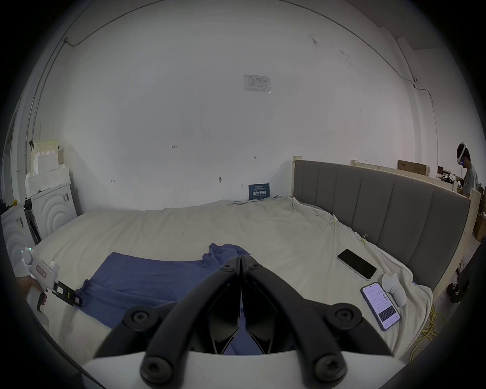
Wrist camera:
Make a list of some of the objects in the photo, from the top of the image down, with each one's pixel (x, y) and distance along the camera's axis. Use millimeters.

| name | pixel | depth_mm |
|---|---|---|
| white paper notice | [252, 82] | 933 |
| dark blue sign | [258, 191] | 1174 |

